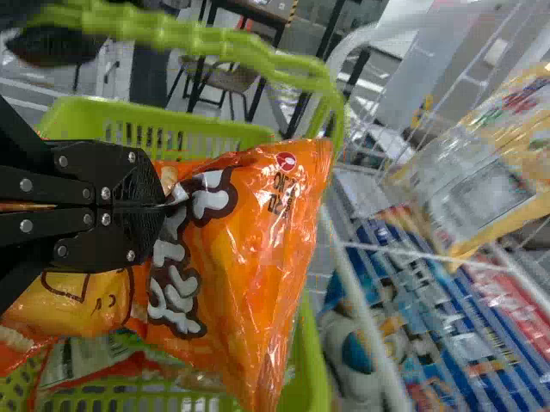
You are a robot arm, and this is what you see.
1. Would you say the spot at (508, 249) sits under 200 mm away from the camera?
No.
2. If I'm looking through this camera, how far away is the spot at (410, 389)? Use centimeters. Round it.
Depth: 37 cm.
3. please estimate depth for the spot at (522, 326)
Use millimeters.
Somewhere near 354 mm.
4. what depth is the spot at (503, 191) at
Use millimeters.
Maybe 359 mm.
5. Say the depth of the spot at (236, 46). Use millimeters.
Its depth is about 220 mm.
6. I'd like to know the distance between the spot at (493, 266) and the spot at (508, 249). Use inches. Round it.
Roughly 2 in in a straight line.
